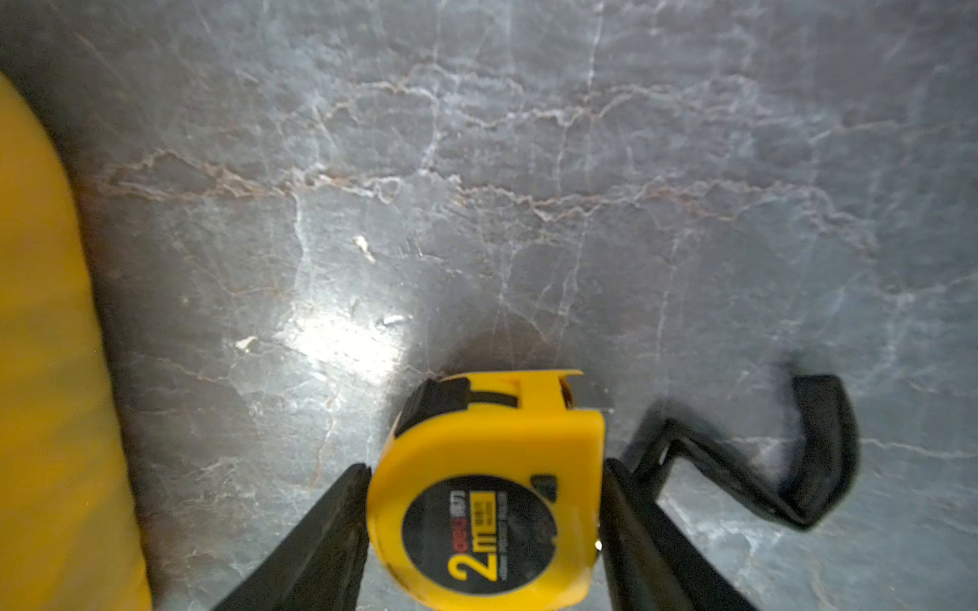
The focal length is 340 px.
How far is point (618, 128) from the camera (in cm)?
7.5
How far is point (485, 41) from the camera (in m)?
0.072
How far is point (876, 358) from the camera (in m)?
0.084
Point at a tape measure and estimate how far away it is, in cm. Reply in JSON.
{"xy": [484, 495], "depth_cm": 7.4}
